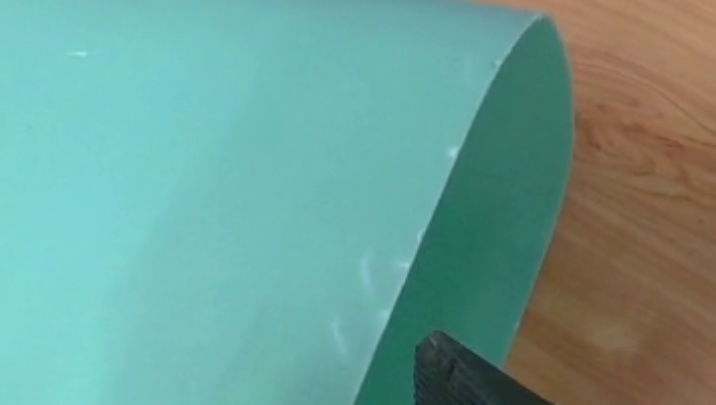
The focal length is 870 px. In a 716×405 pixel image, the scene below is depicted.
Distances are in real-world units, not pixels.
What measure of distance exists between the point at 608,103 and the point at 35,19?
0.251 meters

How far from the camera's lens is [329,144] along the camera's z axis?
7.68 inches

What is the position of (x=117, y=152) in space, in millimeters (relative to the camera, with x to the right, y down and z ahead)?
(-61, -13, 214)

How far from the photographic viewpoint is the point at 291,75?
0.205 m

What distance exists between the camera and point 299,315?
18.7 centimetres

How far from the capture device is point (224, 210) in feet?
0.654

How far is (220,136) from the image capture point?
8.08 inches

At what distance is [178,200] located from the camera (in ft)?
0.670

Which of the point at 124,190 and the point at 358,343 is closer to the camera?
the point at 358,343

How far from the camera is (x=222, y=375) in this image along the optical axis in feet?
0.624

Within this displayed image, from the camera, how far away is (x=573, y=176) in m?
0.390

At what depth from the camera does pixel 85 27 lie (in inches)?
9.06

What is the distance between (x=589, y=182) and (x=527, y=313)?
0.062m

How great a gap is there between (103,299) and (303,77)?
72 mm

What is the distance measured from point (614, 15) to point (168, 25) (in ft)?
0.787

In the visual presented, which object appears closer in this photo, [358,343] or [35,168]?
[358,343]

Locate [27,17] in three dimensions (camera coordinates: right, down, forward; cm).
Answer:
(-9.4, -5.3, 23.8)

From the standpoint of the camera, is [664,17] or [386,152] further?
[664,17]

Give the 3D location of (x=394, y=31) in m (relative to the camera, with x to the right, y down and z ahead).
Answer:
(0.008, -0.040, 0.208)

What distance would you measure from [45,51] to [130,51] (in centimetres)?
2.8

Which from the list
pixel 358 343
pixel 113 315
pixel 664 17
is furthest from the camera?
pixel 664 17

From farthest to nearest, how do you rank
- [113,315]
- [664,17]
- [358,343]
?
[664,17], [113,315], [358,343]

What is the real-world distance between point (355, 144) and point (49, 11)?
105 millimetres
